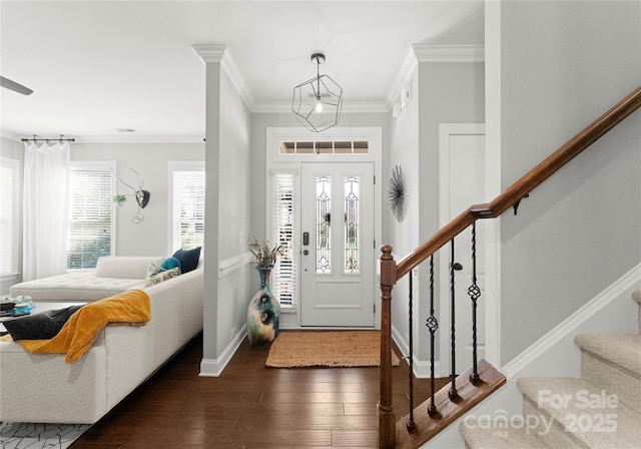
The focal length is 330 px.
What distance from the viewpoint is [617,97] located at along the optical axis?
162cm

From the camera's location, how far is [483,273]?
9.13 ft

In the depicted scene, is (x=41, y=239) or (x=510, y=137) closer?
(x=510, y=137)

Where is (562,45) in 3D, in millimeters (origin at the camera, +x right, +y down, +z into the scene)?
(1189, -879, 1617)

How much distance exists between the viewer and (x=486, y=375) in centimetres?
162

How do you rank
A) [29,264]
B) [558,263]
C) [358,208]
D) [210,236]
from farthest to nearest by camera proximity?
[29,264] → [358,208] → [210,236] → [558,263]

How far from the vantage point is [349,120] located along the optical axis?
412cm

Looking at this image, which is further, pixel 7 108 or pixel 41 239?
pixel 41 239

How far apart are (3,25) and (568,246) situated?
409 cm

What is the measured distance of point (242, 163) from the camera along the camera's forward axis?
372cm

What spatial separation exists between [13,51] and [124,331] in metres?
2.74

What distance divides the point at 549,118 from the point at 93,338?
277 cm

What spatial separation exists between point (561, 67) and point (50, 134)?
267 inches

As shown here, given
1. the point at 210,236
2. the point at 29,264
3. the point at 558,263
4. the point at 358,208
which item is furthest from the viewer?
the point at 29,264

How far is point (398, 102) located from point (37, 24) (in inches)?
126

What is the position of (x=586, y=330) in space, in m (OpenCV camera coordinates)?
(1.24, 0.49, 1.54)

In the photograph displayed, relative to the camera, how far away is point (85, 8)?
2361mm

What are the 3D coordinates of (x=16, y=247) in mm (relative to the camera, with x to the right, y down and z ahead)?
(-4943, 366, 5352)

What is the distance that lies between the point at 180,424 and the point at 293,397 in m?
0.79

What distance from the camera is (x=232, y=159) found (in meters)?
3.32

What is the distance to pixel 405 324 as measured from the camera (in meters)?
3.33

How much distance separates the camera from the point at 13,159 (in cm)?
530

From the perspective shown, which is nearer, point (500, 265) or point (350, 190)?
point (500, 265)
